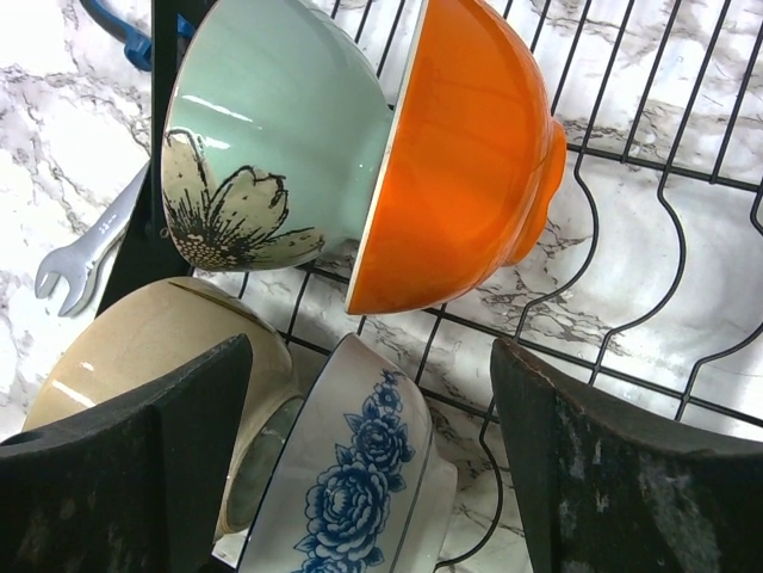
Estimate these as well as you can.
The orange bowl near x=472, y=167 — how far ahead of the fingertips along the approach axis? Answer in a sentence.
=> Counting only the direction the gripper points, the orange bowl near x=472, y=167 is ahead of the jaw tips by 23 mm.
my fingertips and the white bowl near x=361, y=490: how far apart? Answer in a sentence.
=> The white bowl near x=361, y=490 is located 41 mm from the end effector's fingertips.
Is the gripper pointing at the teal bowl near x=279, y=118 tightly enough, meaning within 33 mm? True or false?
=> false
